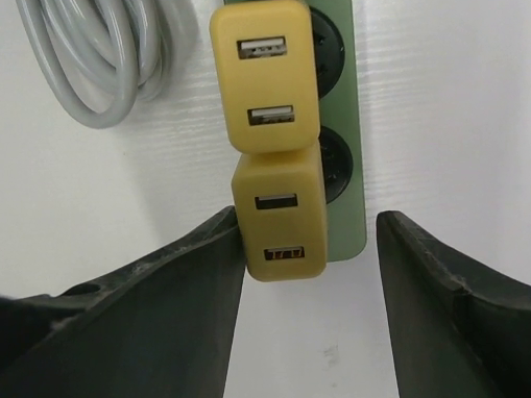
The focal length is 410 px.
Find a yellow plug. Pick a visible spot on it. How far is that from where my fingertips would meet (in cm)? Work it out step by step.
Where the fingertips would meet: pixel (311, 215), depth ~ 14.9 cm
Yellow plug: pixel (262, 38), depth ~ 10.3 cm
Forward = object depth - fingertip depth = 10.3 - 14.9 = -4.6 cm
Right of the fingertips ~ -1.2 cm
Down from the fingertips ~ -5.0 cm
Straight-line distance = sqrt(forward**2 + right**2 + down**2) = sqrt((-4.6)**2 + (-1.2)**2 + (-5.0)**2) = 6.9 cm
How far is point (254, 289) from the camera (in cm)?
22.3
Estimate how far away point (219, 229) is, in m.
0.118
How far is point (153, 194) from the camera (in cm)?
19.8
